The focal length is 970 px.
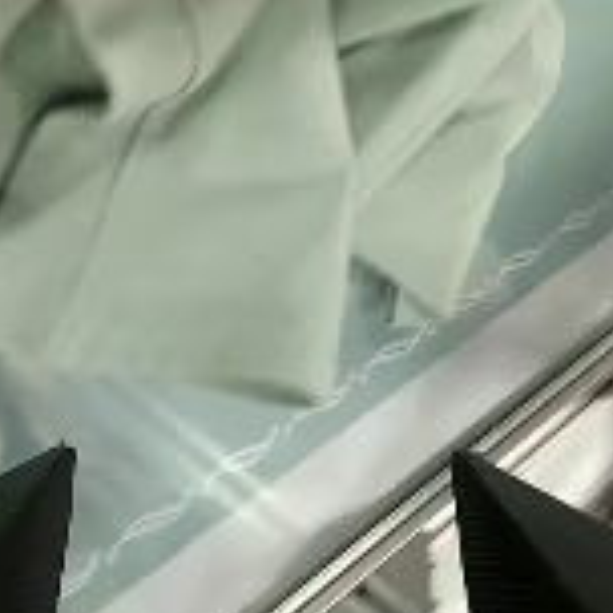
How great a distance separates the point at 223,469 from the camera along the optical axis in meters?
0.306

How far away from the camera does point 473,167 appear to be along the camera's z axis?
12.52 inches

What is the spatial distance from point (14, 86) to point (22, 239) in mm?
33

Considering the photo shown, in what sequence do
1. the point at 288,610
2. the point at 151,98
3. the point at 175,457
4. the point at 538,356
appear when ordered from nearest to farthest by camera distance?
the point at 151,98 < the point at 175,457 < the point at 288,610 < the point at 538,356

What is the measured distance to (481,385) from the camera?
1.299 feet

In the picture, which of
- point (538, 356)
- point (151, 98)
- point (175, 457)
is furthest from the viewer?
point (538, 356)

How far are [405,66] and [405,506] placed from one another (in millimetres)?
195

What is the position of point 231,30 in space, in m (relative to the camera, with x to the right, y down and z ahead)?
(-0.015, -0.054, 0.191)

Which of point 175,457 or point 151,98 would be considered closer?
point 151,98

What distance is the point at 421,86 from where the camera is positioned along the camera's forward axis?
0.809 feet

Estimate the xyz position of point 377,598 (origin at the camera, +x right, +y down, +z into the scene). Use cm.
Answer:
(2.6, 10.7, 35.1)

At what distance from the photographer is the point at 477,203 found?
0.318 meters

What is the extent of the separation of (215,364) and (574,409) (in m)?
0.261

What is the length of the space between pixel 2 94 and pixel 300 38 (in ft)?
0.202

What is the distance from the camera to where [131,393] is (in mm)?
268

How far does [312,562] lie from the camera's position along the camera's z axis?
35.9cm

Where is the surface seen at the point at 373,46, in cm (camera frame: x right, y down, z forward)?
(1.6, -6.5, 24.3)

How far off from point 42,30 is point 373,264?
0.505ft

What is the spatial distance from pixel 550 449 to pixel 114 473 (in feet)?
0.768

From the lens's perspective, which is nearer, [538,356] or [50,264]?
[50,264]

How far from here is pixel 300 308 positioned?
0.717 feet

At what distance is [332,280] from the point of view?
224mm

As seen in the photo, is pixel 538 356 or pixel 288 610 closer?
pixel 288 610
